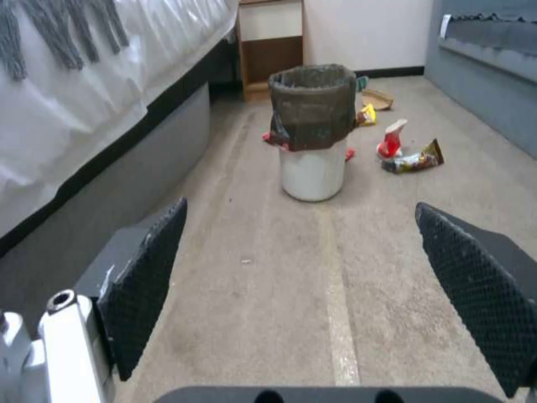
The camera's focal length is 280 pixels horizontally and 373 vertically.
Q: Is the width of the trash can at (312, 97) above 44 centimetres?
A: Nope
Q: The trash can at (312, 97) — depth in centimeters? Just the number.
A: 70.5
